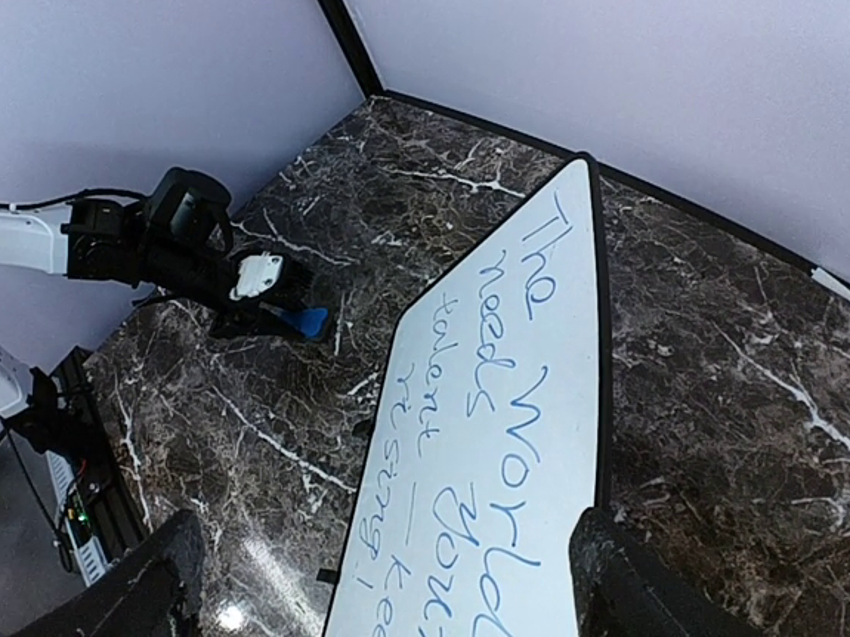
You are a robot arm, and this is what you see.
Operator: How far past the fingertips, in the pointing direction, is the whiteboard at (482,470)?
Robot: 142 millimetres
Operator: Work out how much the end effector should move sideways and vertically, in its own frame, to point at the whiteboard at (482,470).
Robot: 55 millimetres right and 130 millimetres down
